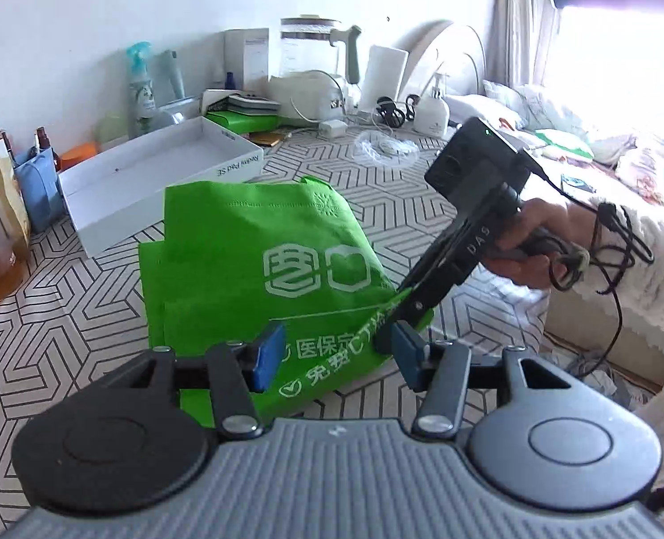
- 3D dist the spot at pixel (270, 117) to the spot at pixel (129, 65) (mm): 298
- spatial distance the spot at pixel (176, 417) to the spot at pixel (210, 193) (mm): 181
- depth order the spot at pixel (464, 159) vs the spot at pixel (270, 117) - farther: spot at pixel (270, 117)
